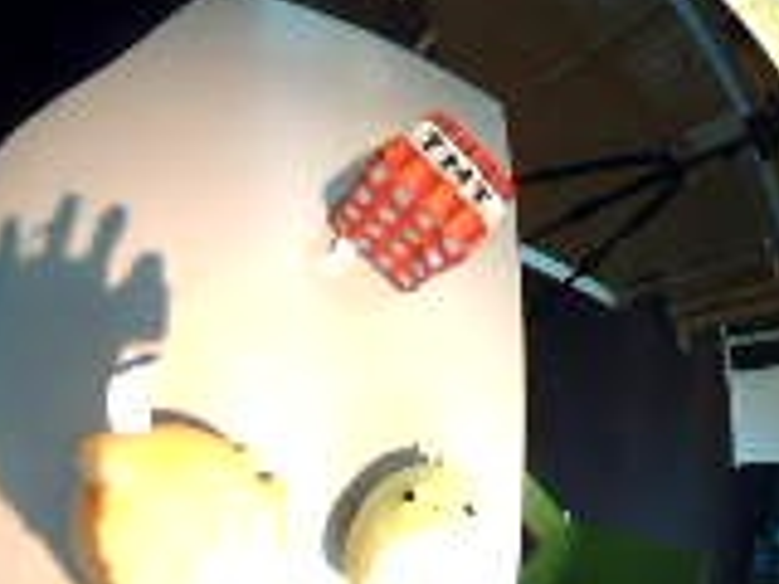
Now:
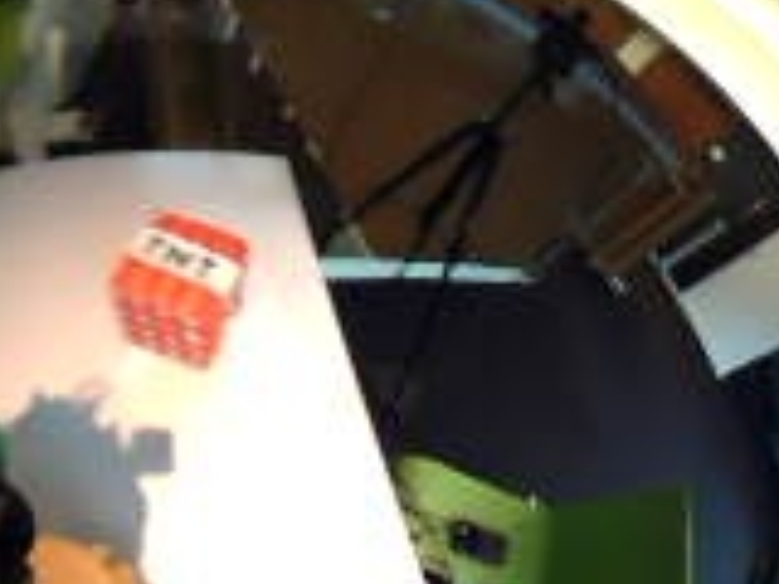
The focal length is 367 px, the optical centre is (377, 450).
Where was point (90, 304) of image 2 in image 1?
[294, 160]
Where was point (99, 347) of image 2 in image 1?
[298, 215]
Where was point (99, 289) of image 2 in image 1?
[308, 150]
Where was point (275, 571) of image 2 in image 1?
hidden
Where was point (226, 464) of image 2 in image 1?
[402, 402]
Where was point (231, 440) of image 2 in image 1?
[412, 378]
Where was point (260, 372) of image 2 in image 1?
[452, 317]
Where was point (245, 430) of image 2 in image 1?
[427, 373]
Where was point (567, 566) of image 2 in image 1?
out of view
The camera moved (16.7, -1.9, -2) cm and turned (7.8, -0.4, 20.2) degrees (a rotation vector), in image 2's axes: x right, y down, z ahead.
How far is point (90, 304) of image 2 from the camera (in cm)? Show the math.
In image 1: (294, 160)
Lens distortion: too large to triangulate
Depth by eye ≈ 32.2 cm
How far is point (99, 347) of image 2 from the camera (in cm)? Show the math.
In image 1: (298, 215)
Lens distortion: too large to triangulate
Depth by eye ≈ 31.8 cm
